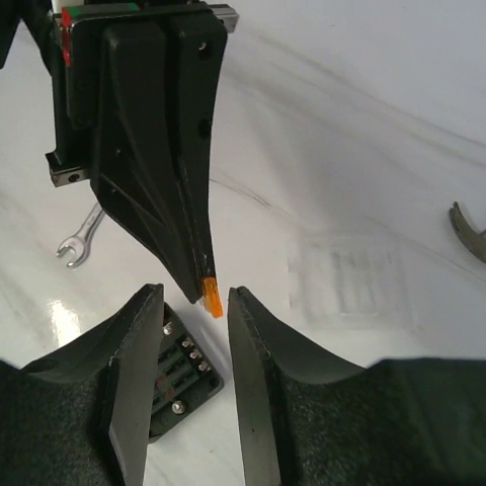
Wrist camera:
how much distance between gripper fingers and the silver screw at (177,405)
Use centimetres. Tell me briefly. 20.6 cm, roughly.
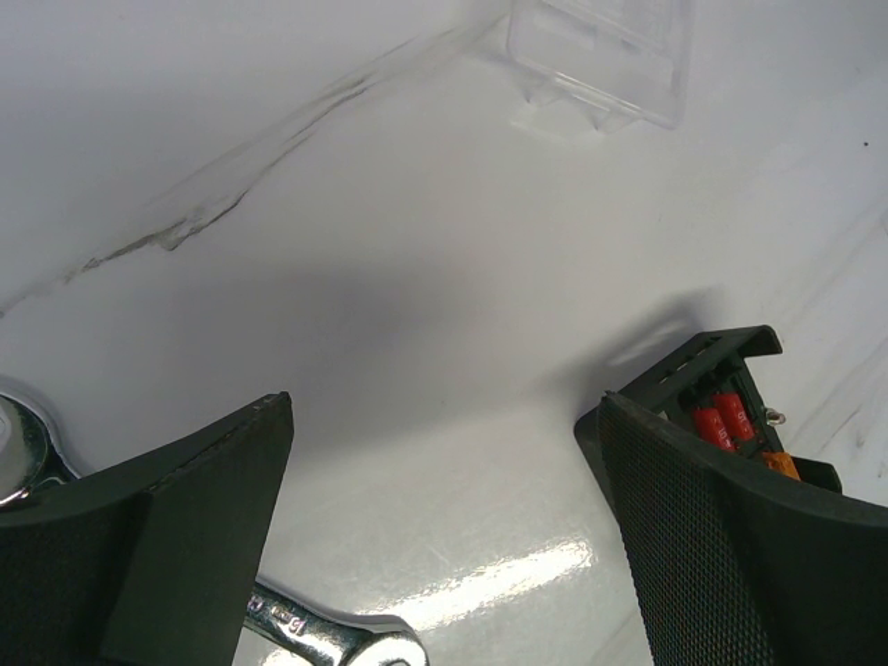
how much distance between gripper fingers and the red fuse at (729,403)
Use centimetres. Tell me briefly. 13.2 cm, roughly.
